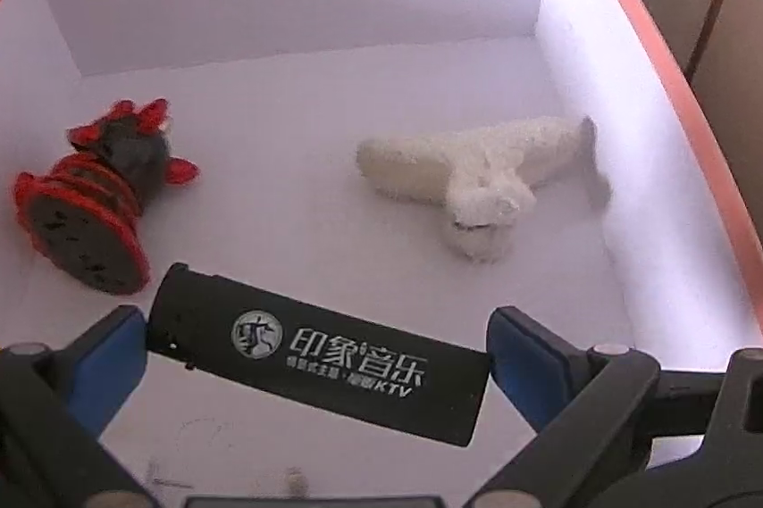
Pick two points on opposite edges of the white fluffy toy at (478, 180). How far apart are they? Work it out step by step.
True size ≈ 6.0 cm
Edges: (472, 128), (487, 259)
Apparent size = √((487 - 472)² + (259 - 128)²) = 132 px
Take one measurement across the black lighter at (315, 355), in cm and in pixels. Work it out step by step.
True size ≈ 2.0 cm
Edges: (302, 403), (329, 310)
Apparent size = √((329 - 302)² + (403 - 310)²) = 97 px
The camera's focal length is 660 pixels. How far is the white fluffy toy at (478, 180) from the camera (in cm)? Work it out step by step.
Depth = focal length × true size / apparent size = 660 × 6.0 / 132 = 30.0 cm
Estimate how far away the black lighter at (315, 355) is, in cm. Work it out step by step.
Depth = focal length × true size / apparent size = 660 × 2.0 / 97 = 13.6 cm
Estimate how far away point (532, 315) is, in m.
0.28
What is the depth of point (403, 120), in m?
0.35
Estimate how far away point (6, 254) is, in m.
0.28
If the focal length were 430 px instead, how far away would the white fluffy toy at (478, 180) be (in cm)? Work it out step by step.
Depth = focal length × true size / apparent size = 430 × 6.0 / 132 = 19.5 cm
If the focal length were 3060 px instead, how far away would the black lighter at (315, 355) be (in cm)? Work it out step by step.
Depth = focal length × true size / apparent size = 3060 × 2.0 / 97 = 63.1 cm
